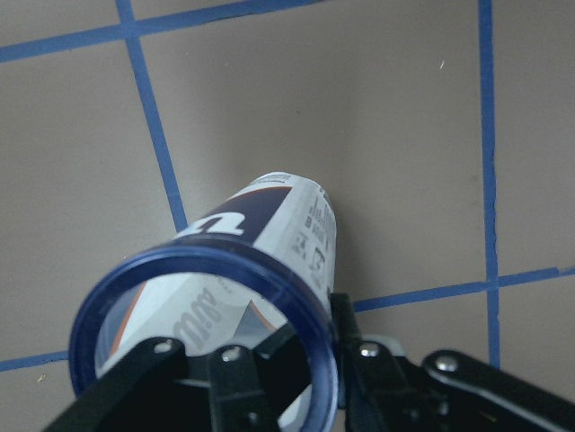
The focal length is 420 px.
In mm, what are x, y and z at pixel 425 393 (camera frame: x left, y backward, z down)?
(-27, -86, 37)

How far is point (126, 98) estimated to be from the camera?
0.297 meters

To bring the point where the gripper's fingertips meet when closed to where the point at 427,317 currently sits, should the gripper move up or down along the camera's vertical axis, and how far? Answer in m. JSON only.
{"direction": "down", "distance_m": 0.048}

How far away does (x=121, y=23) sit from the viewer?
283 millimetres

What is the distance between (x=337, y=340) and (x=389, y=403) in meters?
0.042

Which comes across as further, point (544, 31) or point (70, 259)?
point (70, 259)

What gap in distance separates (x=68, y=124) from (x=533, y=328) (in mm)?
407

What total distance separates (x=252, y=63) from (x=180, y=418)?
0.823 ft

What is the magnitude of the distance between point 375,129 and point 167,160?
0.509 ft

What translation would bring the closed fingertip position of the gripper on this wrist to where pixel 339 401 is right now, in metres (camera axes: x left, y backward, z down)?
(-0.002, 0.030, 0.019)

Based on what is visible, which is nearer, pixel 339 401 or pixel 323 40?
pixel 339 401

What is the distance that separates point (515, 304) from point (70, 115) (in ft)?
1.245

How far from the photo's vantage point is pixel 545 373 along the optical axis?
0.375m

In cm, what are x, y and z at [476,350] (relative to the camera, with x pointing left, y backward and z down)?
(-15.8, -36.6, 11.8)

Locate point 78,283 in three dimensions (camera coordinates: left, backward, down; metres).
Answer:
(0.174, -0.337, 0.055)

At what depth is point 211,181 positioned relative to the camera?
31.6cm

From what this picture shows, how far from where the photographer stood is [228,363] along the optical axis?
107 millimetres

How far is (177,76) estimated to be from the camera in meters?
0.294

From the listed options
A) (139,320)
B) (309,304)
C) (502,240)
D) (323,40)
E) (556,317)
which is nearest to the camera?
(309,304)

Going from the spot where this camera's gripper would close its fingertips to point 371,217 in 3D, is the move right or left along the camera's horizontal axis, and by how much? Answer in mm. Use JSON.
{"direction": "right", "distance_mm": 48}

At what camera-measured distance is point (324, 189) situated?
0.319 meters

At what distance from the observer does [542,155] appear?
318 millimetres

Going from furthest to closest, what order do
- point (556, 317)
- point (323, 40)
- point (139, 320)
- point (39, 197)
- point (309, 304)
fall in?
1. point (556, 317)
2. point (39, 197)
3. point (323, 40)
4. point (139, 320)
5. point (309, 304)

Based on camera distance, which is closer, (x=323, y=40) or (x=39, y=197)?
(x=323, y=40)

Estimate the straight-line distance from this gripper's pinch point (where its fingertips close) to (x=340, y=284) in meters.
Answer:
0.187

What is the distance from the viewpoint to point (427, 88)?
301 mm

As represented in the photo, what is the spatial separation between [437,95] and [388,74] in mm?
40
